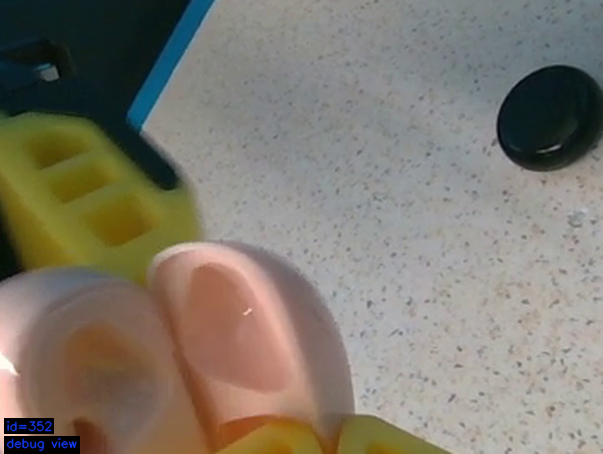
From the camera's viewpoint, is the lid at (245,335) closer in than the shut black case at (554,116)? yes
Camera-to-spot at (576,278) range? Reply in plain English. Estimated at 0.271 m.
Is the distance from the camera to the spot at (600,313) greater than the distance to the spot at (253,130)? no
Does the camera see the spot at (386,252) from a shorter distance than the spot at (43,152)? no
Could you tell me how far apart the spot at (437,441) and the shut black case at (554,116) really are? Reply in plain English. ~0.151 m
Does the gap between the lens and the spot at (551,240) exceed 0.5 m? no
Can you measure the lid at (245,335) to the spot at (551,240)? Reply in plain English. Just about 0.229 m.
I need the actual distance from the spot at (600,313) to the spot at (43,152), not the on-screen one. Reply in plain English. Around 0.217 m.
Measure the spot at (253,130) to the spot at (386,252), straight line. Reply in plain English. Roughly 0.184 m.
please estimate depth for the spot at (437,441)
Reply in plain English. Looks like 0.294 m.
